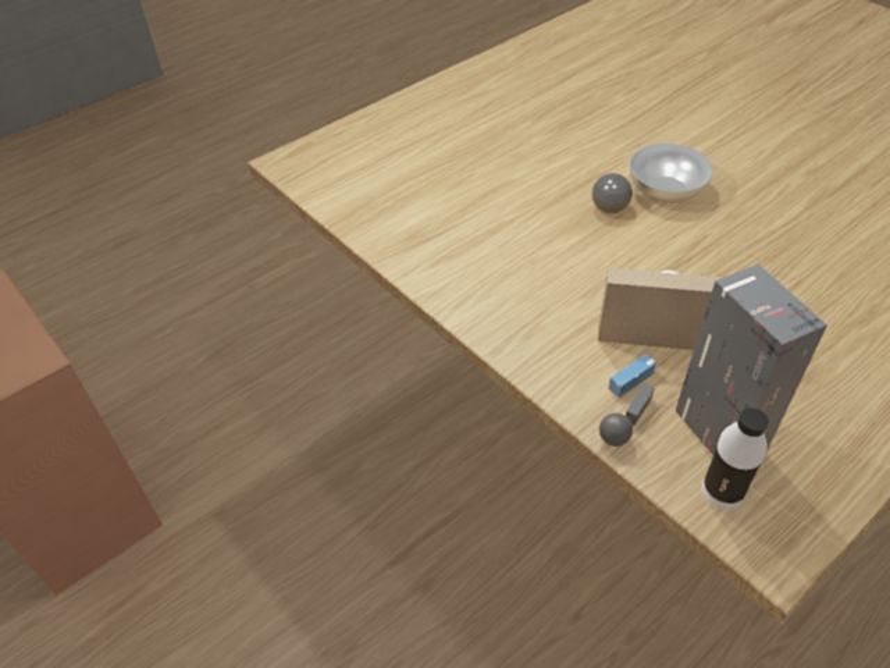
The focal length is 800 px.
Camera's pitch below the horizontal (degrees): 48 degrees
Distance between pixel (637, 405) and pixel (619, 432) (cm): 6 centimetres
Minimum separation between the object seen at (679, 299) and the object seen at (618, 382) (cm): 4 centimetres
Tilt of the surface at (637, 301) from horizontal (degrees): 90 degrees
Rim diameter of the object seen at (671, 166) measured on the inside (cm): 13 centimetres
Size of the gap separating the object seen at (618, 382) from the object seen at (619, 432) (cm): 5 centimetres
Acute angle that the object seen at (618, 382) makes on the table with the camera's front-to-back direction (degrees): 55 degrees
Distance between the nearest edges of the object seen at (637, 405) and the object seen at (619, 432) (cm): 1 centimetre
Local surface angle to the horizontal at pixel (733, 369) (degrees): 90 degrees
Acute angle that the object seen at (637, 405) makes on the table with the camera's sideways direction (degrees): 55 degrees
